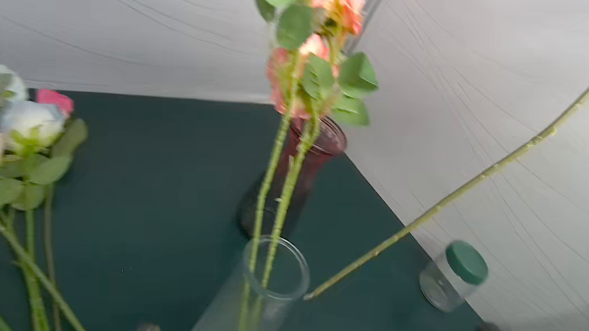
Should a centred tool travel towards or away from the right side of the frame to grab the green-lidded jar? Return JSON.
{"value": "towards"}

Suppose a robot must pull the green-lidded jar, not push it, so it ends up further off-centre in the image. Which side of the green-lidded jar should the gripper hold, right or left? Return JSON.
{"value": "right"}

